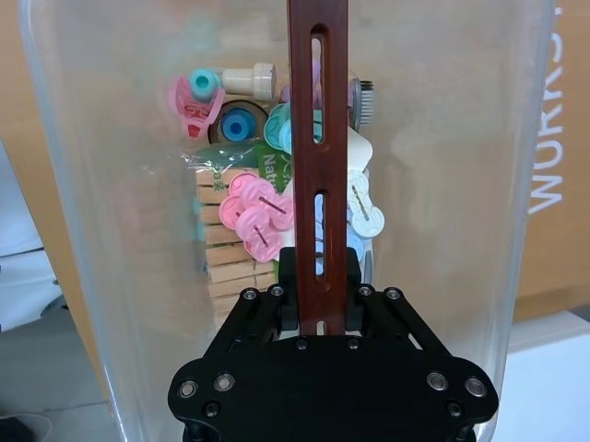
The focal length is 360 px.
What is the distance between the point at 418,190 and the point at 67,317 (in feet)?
2.964

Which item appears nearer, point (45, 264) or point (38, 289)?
point (45, 264)

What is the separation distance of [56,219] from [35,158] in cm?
5.7

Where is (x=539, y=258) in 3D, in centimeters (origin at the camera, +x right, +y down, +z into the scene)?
(27.0, 4.0, 39.3)

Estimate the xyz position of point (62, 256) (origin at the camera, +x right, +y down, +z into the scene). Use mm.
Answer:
(-222, 33, 345)

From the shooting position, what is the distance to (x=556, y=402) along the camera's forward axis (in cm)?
39.9

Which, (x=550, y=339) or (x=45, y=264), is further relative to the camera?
(x=45, y=264)

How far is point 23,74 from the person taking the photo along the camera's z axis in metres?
0.305

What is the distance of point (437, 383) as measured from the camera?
0.357 ft

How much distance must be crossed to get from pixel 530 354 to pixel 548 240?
0.124 meters

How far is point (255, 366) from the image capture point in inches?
4.53

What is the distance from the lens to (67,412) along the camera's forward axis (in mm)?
949

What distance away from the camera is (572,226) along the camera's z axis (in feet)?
1.268

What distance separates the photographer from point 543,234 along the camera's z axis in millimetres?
386

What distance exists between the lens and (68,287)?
0.353 m

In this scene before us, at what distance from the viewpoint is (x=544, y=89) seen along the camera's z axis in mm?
345

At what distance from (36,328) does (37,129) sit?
0.785 meters

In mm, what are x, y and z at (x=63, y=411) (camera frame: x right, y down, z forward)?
(-609, 502, 947)

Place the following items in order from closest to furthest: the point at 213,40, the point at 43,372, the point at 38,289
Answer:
the point at 213,40, the point at 38,289, the point at 43,372

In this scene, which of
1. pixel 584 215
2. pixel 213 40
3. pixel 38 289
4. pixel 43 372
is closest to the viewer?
pixel 213 40

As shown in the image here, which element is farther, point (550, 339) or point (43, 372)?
point (43, 372)

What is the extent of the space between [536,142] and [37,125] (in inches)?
18.46

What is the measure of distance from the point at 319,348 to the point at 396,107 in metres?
0.273
